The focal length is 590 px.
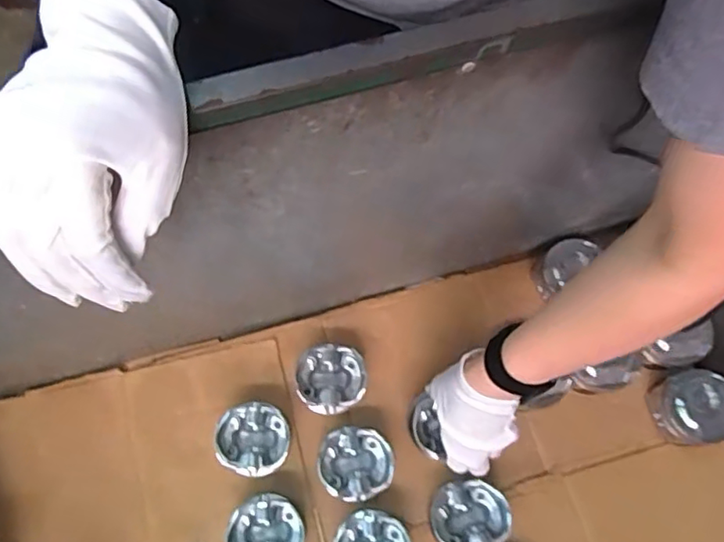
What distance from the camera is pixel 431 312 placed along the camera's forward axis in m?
0.76

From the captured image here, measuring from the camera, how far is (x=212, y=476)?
2.171 ft

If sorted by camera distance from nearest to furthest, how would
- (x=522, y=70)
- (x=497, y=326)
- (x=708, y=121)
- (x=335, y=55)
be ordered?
(x=708, y=121)
(x=335, y=55)
(x=522, y=70)
(x=497, y=326)

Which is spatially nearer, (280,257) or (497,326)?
(280,257)

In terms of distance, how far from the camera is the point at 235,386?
704mm

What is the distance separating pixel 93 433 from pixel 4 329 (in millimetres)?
236

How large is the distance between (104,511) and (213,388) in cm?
19.0

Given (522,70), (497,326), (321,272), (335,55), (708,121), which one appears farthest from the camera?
(497,326)

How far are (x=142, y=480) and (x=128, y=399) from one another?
10.0 centimetres

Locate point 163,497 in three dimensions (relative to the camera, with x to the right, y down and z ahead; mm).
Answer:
(-236, 269, 658)

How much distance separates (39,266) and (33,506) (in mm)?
506

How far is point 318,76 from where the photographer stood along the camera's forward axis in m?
0.32

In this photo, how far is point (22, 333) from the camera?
0.52m

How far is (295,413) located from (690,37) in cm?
57.3

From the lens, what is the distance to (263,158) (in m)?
0.36

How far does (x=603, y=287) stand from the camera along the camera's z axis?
15.71 inches

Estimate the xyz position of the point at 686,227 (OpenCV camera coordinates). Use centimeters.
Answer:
(17.5, -2.2, 34.1)

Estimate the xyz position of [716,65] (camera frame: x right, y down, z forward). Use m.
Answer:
(0.128, -0.074, 0.233)

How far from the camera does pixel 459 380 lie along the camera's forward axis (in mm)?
546

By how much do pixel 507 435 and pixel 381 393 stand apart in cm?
19.2

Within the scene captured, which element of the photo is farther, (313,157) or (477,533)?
(477,533)

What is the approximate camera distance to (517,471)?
71.4 cm

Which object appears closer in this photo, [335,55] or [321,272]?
[335,55]
